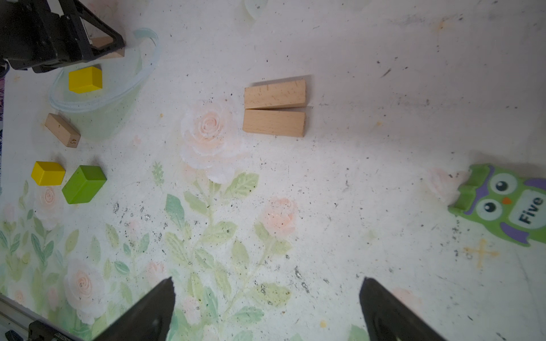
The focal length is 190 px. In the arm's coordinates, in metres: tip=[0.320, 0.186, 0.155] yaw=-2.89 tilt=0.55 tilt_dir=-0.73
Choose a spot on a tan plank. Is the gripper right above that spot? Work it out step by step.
Tan plank: pixel (279, 95)
Where the gripper would land: (304, 222)
Error right in the picture ≈ -0.027 m
Error up in the picture ≈ 0.141 m
Picture right, in the arm's axes = (cos(yaw), sin(yaw)) = (cos(-2.89), sin(-2.89)) = (-0.969, -0.249)
Picture up, in the arm's axes = (-sin(yaw), cos(yaw)) = (0.249, -0.969)
Move = error right × picture right + error up × picture up = -0.027 × (-0.969, -0.249) + 0.141 × (0.249, -0.969) = (0.061, -0.130) m
New position = tip + move = (0.320, 0.186) + (0.061, -0.130) = (0.381, 0.056) m
Distance to move = √(0.061² + (-0.130)²) = 0.144 m
Lined up (within 0.02 m)? 0.144 ≥ 0.02, so no
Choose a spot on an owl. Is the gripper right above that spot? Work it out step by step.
Owl: pixel (492, 194)
Where the gripper would land: (304, 222)
Error right in the picture ≈ 0.163 m
Error up in the picture ≈ 0.037 m
Picture right, in the arm's axes = (cos(yaw), sin(yaw)) = (cos(-2.89), sin(-2.89)) = (-0.969, -0.249)
Picture up, in the arm's axes = (-sin(yaw), cos(yaw)) = (0.249, -0.969)
Move = error right × picture right + error up × picture up = 0.163 × (-0.969, -0.249) + 0.037 × (0.249, -0.969) = (-0.149, -0.076) m
New position = tip + move = (0.320, 0.186) + (-0.149, -0.076) = (0.171, 0.110) m
Distance to move = √((-0.149)² + (-0.076)²) = 0.167 m
Lined up (within 0.02 m)? 0.167 ≥ 0.02, so no
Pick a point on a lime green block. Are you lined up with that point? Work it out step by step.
Lime green block: pixel (86, 181)
Where the gripper would land: (304, 222)
Error right in the picture ≈ -0.339 m
Error up in the picture ≈ 0.046 m
Picture right, in the arm's axes = (cos(yaw), sin(yaw)) = (cos(-2.89), sin(-2.89)) = (-0.969, -0.249)
Picture up, in the arm's axes = (-sin(yaw), cos(yaw)) = (0.249, -0.969)
Move = error right × picture right + error up × picture up = -0.339 × (-0.969, -0.249) + 0.046 × (0.249, -0.969) = (0.340, 0.040) m
New position = tip + move = (0.320, 0.186) + (0.340, 0.040) = (0.660, 0.226) m
Distance to move = √(0.340² + 0.040²) = 0.342 m
Lined up (within 0.02 m)? 0.342 ≥ 0.02, so no
